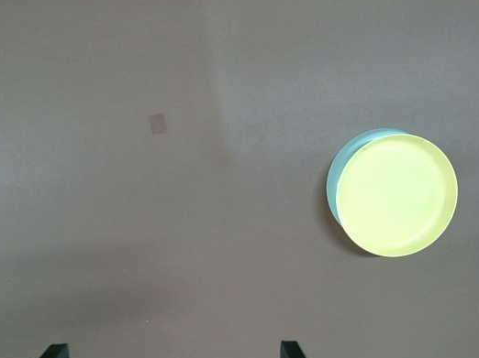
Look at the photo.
The real width of the yellow plate is roughly 7.2 inches.
The camera depth at the yellow plate is 21.8 inches.
